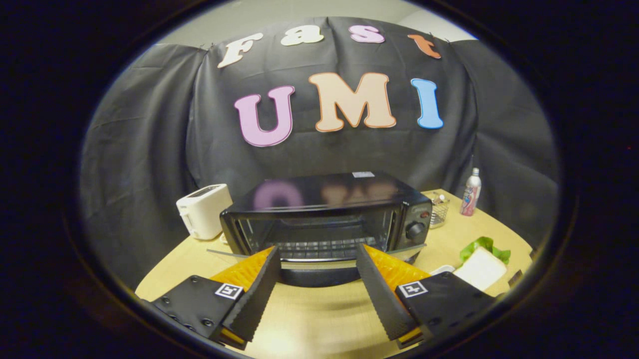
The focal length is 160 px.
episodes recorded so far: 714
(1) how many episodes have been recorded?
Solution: 714 episodes
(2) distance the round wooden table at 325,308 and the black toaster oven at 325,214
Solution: approx. 199 mm
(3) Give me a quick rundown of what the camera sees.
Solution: A two-jaw gripper with black and orange fingers points at a black toaster oven on a light wood table. A white appliance sits to the left, with a bottle, something leafy green and a white slab-like item to the right. Behind it is a black curtain with colorful letters reading "Fast UMI".
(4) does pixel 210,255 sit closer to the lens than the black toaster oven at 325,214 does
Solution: no
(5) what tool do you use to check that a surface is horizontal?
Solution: a spirit level
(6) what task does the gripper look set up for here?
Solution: probably operating the toaster oven
